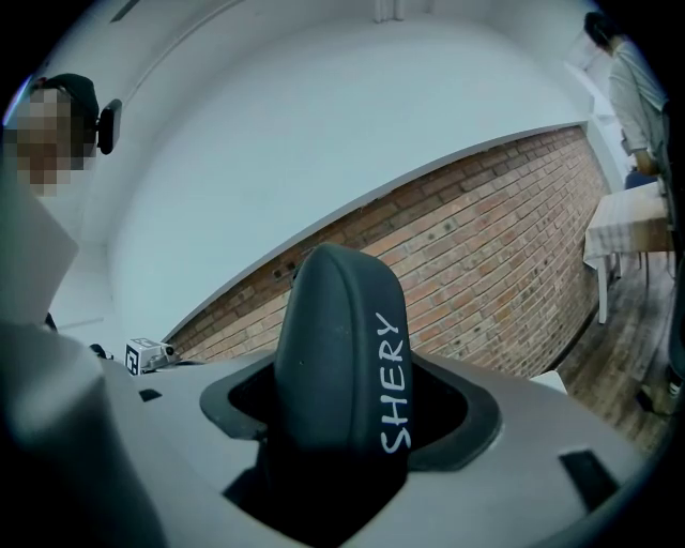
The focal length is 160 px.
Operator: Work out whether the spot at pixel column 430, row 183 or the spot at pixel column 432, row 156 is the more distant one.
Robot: the spot at pixel column 430, row 183
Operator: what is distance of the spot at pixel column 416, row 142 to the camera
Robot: 445 millimetres
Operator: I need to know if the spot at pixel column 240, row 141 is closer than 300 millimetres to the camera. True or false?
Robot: false
